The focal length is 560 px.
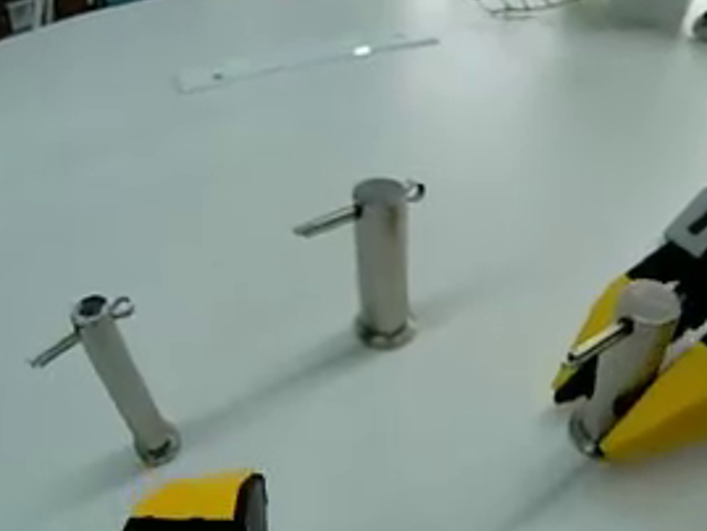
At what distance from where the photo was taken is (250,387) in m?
0.213

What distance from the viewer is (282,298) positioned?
25.2 cm

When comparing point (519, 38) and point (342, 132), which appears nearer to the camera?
point (342, 132)

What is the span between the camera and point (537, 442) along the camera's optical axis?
7.11 inches

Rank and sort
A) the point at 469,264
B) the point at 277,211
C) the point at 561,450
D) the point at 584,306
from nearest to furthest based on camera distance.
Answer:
the point at 561,450, the point at 584,306, the point at 469,264, the point at 277,211

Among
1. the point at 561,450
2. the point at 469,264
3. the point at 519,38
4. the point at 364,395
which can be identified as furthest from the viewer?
the point at 519,38

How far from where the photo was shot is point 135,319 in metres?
0.247

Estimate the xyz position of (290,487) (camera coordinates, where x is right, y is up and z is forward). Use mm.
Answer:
(-26, -72, 177)

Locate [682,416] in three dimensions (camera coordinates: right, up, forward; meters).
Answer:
(0.093, -0.047, 0.139)

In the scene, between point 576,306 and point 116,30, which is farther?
point 116,30

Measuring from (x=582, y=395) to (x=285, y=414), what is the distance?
0.355ft

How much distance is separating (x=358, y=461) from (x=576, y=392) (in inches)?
3.15

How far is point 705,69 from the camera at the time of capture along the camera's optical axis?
54.5 centimetres

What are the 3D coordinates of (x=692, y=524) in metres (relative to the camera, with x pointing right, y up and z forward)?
(0.102, -0.088, 0.143)

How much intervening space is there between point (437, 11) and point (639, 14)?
33.8cm

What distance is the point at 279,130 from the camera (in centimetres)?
39.8

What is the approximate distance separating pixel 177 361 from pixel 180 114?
0.890 feet

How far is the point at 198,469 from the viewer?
184 millimetres

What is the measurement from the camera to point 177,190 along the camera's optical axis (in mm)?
336

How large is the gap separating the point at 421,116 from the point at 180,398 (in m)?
0.283

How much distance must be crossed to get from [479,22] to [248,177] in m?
0.477

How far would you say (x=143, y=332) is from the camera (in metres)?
0.240

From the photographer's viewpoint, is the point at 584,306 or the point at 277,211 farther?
the point at 277,211
